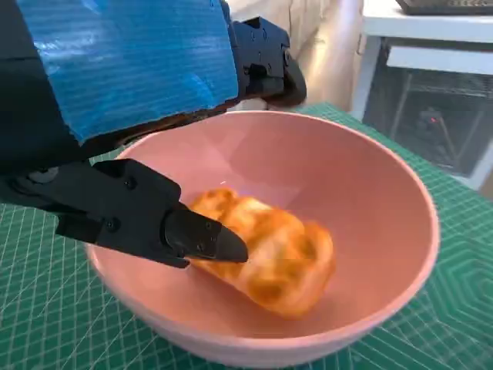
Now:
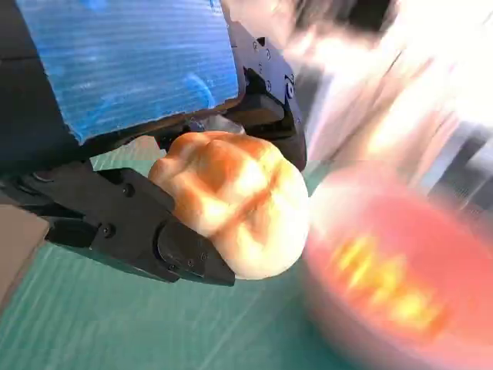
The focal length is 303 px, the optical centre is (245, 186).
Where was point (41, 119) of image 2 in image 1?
on the gripper
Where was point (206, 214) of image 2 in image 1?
moved
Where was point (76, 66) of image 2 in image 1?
on the gripper
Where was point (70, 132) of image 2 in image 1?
on the gripper
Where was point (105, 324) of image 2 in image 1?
out of view
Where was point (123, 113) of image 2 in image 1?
on the gripper
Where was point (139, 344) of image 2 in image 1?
out of view
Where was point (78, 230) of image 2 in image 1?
on the gripper
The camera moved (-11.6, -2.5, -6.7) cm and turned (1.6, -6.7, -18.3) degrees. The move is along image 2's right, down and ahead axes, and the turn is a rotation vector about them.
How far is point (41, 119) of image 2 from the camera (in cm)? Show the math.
Same point in image 1: it moves with the camera, so can't triangulate
Estimated depth ≈ 5.2 cm
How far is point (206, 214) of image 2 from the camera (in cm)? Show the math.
Same point in image 1: it moved, so can't triangulate
Estimated depth ≈ 10.1 cm
